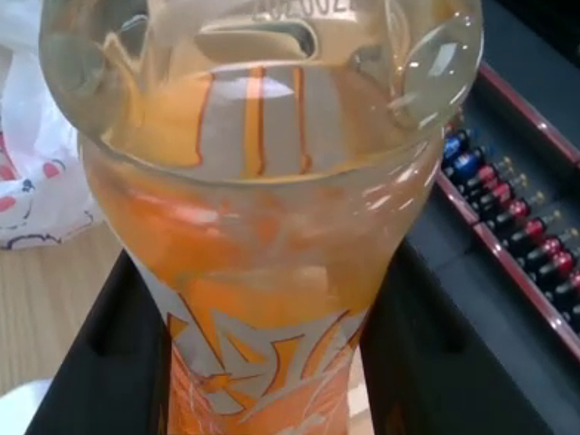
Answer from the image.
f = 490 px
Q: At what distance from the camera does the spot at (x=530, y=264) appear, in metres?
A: 1.702 m
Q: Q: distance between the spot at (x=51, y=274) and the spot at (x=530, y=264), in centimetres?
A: 171.1 cm
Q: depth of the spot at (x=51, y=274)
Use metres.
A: 0.272 m
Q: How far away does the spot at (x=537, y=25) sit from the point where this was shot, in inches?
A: 82.9 in
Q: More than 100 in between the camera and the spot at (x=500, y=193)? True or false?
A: False
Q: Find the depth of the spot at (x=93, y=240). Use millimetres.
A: 332 mm
